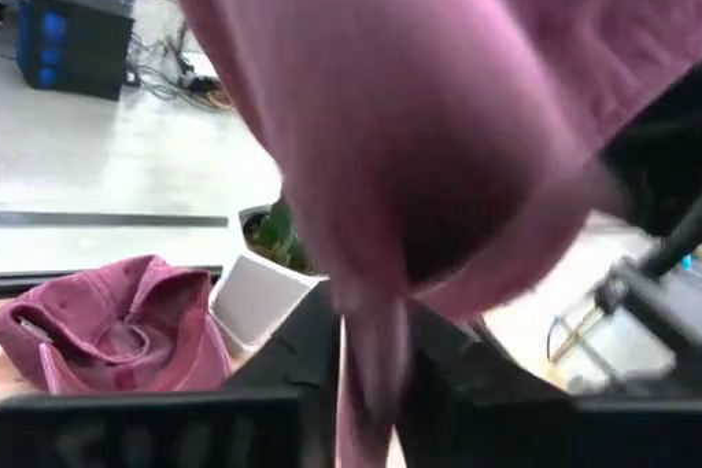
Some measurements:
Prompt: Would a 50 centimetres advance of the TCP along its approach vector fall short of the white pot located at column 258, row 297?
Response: No

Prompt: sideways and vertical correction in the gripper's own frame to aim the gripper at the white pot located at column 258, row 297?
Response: You'd move 7.7 centimetres left and 16.8 centimetres down.

